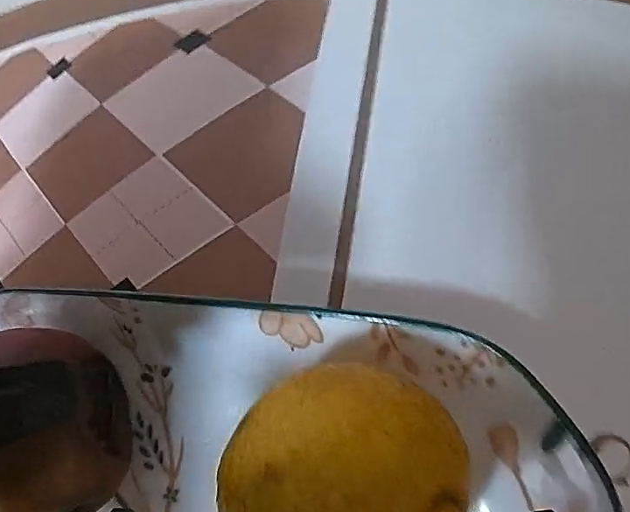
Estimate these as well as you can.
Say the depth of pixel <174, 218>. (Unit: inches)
8.0 inches

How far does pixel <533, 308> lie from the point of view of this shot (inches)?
6.2 inches

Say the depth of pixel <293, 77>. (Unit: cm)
20.9 centimetres

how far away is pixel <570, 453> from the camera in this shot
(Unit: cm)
11.8 centimetres

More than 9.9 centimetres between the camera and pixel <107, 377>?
Yes

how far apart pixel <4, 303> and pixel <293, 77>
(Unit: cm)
14.2 centimetres

